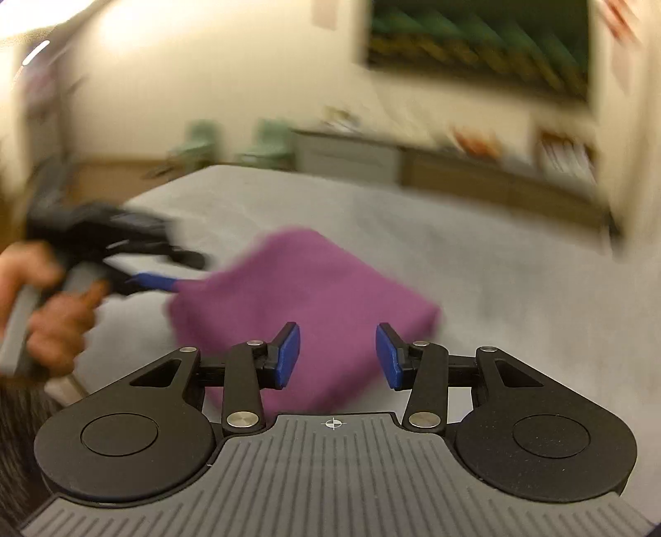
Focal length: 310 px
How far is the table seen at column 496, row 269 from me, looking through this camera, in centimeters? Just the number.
44.6

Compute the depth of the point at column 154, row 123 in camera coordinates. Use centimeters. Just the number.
246.2

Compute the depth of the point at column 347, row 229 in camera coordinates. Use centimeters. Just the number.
53.2

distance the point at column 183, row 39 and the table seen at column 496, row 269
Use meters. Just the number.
2.935

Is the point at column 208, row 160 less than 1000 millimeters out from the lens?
no

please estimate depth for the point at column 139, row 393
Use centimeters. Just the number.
6.2

